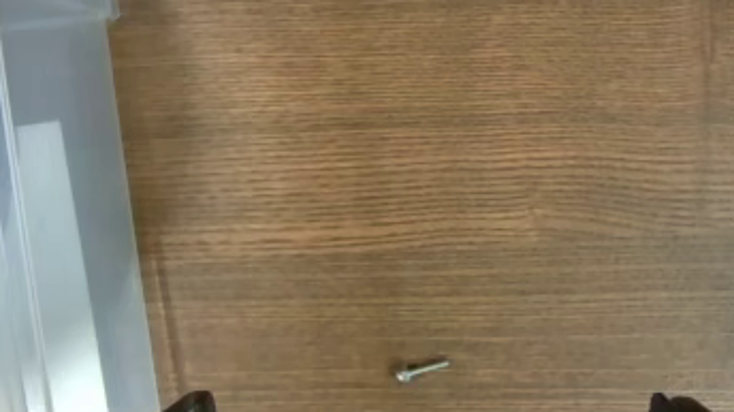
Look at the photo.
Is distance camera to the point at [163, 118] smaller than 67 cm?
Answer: Yes
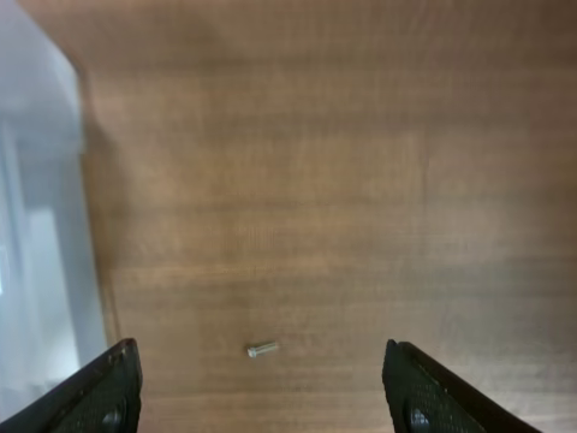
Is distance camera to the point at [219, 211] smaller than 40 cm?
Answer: Yes
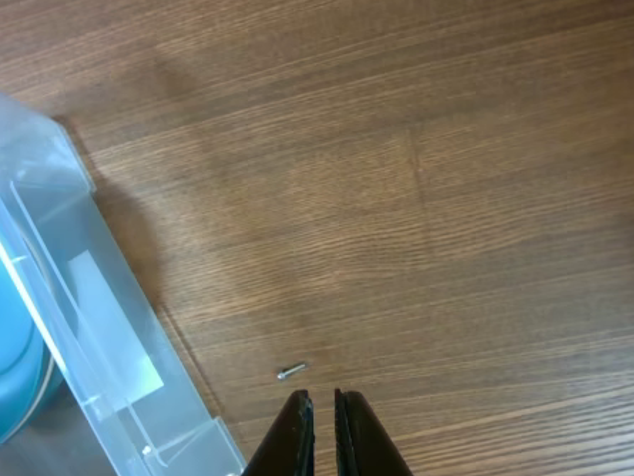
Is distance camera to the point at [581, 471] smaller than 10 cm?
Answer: No
